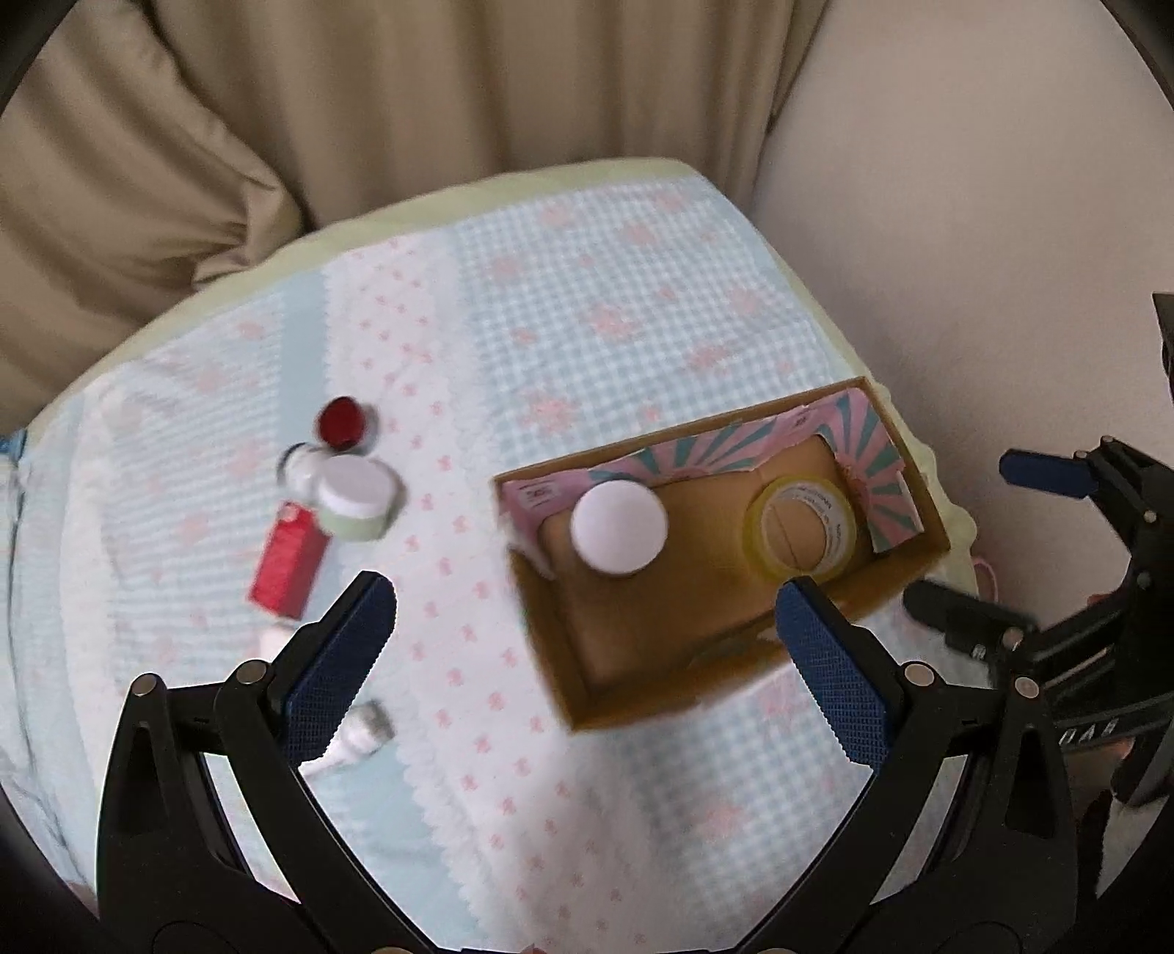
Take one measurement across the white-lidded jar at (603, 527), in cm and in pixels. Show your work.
Real span ≈ 7.9 cm
Edge pixels: (569, 527), (667, 527)
Apparent span = 667 − 569 = 98 px
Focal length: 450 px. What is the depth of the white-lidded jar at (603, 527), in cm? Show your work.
Distance from the camera = focal length × real span / apparent span = 450 × 7.9 / 98 = 36.3 cm
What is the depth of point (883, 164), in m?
0.410
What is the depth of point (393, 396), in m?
0.471
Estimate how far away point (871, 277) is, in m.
0.531
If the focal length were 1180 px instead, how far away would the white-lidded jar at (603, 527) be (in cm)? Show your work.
Distance from the camera = focal length × real span / apparent span = 1180 × 7.9 / 98 = 95.1 cm
